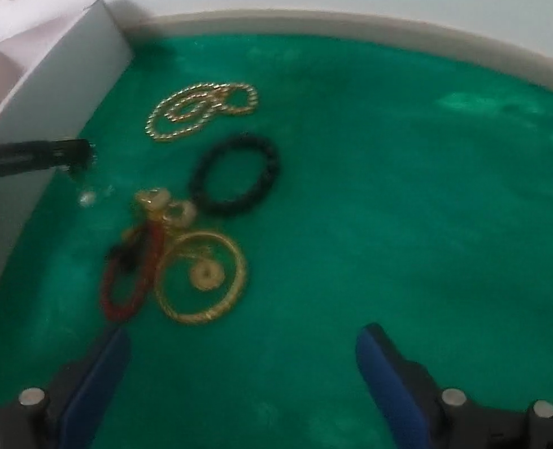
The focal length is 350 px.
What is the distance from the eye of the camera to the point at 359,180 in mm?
239

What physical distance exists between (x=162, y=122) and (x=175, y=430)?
0.265m

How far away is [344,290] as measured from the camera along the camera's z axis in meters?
0.208

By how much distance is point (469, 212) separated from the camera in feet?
0.691

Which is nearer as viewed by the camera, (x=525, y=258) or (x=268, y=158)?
(x=525, y=258)

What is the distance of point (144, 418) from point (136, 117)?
0.914 feet

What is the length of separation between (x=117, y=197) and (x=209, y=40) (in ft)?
0.637

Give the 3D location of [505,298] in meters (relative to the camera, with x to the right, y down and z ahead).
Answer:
(0.146, 0.045, 0.182)

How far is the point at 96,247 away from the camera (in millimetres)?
260

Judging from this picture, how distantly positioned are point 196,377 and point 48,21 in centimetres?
46.2

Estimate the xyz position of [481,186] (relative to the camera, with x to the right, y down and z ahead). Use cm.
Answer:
(14.7, -2.6, 21.6)

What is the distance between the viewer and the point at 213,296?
0.223m

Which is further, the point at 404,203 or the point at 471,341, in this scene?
the point at 404,203

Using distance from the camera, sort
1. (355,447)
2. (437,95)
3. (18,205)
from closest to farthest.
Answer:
1. (355,447)
2. (437,95)
3. (18,205)

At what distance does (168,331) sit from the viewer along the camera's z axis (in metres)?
0.217

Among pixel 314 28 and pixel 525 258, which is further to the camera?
pixel 314 28

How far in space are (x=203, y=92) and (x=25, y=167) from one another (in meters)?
0.195

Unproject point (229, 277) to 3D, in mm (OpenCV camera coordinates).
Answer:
(-31, 35, 227)

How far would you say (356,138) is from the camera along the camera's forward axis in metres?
0.253

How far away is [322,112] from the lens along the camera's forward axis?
271mm

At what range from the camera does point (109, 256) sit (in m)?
0.246

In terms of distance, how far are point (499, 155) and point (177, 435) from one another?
0.298m

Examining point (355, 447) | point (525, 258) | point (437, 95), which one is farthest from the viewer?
point (437, 95)
